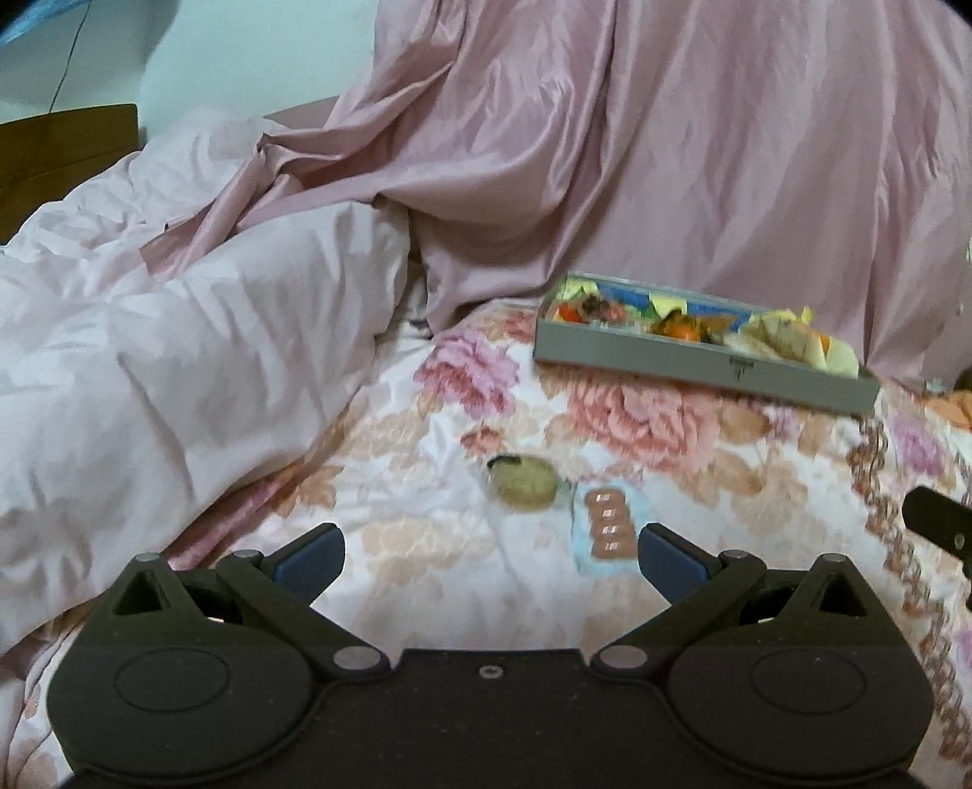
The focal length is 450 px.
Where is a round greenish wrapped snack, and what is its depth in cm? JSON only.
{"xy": [527, 481], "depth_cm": 33.0}
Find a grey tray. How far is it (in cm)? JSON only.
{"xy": [700, 365], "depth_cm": 35.1}
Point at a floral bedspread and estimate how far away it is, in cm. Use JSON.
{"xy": [426, 545], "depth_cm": 27.6}
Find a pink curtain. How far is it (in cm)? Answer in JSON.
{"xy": [669, 152], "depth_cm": 57.0}
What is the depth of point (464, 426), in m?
0.405
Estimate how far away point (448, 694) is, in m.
0.053
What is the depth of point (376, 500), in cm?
32.1
